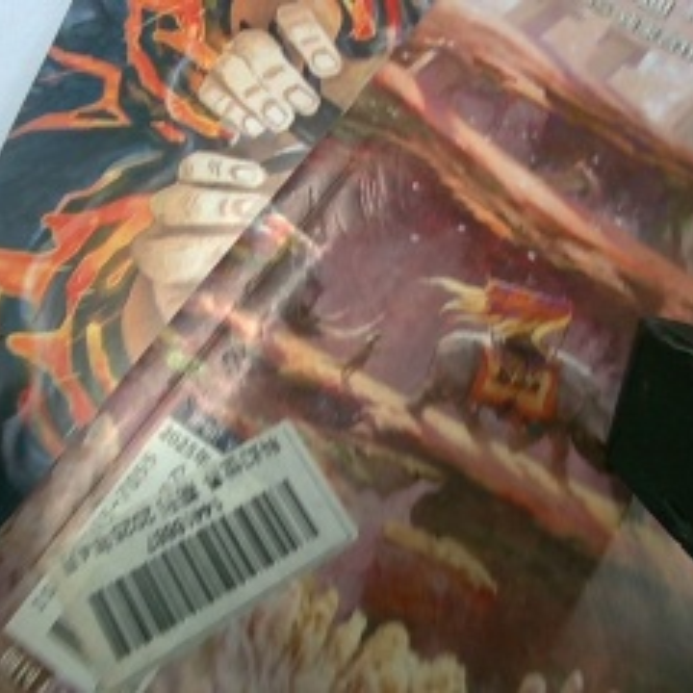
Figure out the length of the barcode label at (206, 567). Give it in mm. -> approximately 32 millimetres
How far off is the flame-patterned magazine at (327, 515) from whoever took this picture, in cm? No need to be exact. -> approximately 9 centimetres
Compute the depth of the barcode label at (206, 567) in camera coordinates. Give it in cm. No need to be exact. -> approximately 9 centimetres
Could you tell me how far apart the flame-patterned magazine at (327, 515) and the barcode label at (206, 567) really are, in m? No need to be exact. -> approximately 0.02 metres
